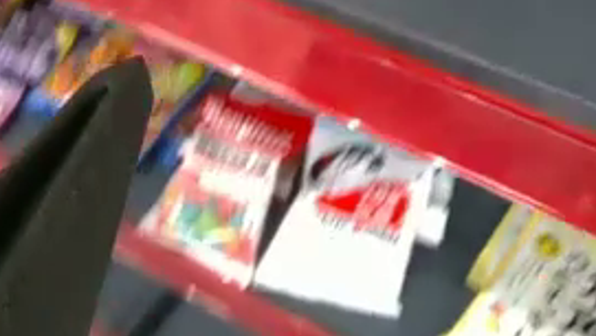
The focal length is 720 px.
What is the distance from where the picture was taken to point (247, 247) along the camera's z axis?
0.70 m

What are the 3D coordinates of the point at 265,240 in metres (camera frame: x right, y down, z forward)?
(-0.029, 0.069, 0.710)

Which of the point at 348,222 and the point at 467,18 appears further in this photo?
the point at 348,222

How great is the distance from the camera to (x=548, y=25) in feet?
0.94

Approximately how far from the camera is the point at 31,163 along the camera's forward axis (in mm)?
101

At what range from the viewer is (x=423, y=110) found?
28.9 cm

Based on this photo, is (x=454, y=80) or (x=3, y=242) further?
(x=454, y=80)

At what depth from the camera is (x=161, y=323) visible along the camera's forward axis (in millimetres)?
1117

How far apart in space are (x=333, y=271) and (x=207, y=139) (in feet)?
0.61

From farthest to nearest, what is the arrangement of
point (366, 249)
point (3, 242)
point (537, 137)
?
point (366, 249)
point (537, 137)
point (3, 242)

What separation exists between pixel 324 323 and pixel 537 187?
1.384 feet

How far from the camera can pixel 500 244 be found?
26.35 inches

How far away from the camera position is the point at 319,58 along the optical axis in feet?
1.00

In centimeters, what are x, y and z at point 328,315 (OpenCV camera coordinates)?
(3.0, 13.3, 67.2)

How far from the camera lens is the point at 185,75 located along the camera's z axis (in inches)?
31.51

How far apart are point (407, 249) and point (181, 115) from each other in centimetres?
28.4

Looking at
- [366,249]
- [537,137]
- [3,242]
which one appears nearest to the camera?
[3,242]

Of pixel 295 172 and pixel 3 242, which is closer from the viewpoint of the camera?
pixel 3 242

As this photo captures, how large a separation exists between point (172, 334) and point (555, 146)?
92.5 cm

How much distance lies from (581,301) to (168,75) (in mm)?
481

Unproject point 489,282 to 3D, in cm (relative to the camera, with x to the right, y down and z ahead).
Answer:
(17.3, 10.2, 64.5)

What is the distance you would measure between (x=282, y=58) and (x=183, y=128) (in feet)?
1.55

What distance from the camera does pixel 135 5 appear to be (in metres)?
0.35
